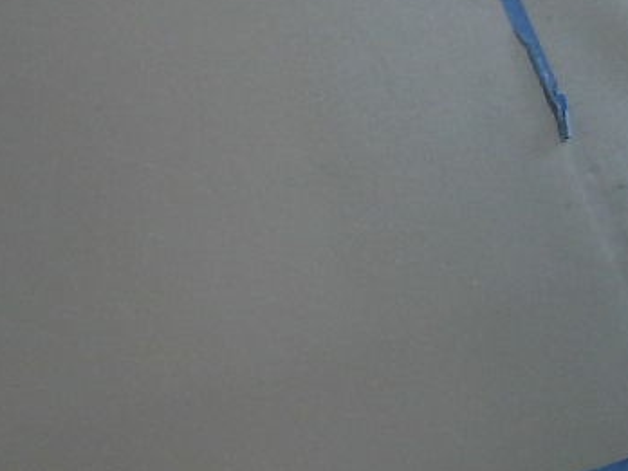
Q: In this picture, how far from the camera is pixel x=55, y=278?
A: 0.339 m
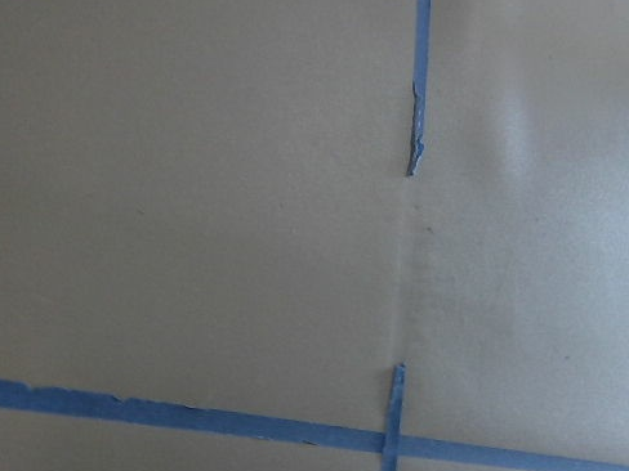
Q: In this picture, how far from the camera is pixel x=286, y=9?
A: 0.327 m
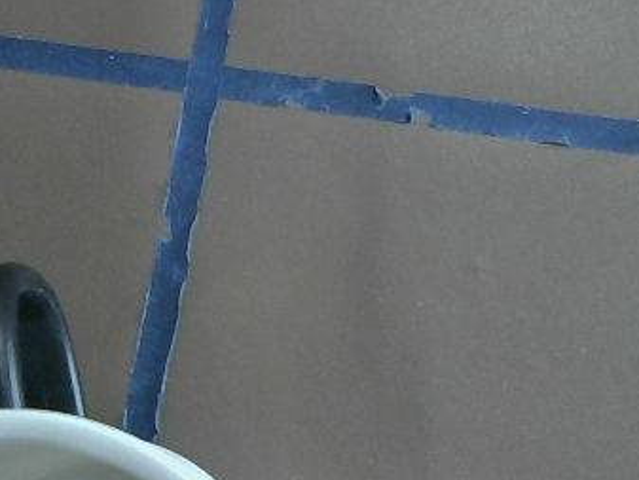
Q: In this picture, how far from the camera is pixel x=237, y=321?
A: 0.231 m
